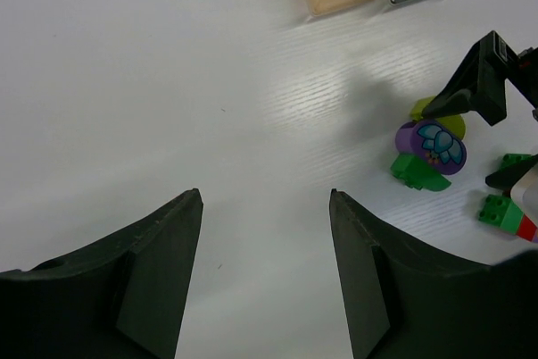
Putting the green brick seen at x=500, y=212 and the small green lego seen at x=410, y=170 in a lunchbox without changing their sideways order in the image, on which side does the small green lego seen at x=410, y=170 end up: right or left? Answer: left
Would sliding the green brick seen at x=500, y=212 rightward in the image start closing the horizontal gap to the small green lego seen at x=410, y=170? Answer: no
